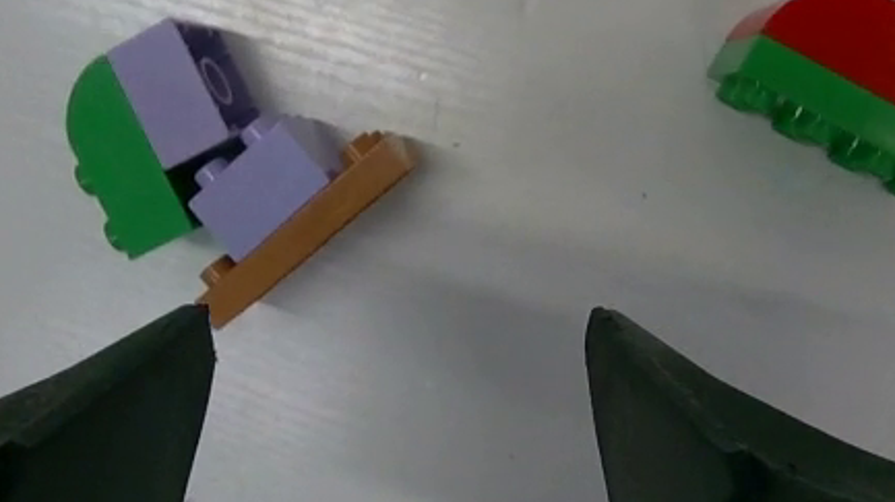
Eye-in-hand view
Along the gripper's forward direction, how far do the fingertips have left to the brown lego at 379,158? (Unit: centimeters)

~5.3 cm

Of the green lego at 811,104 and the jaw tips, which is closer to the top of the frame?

The green lego at 811,104

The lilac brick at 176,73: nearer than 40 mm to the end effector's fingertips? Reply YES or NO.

NO

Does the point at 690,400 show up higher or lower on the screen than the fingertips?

Lower

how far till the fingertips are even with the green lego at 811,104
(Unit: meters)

~0.054 m

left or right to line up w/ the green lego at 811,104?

Right

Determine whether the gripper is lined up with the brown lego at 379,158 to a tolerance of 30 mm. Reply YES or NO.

YES

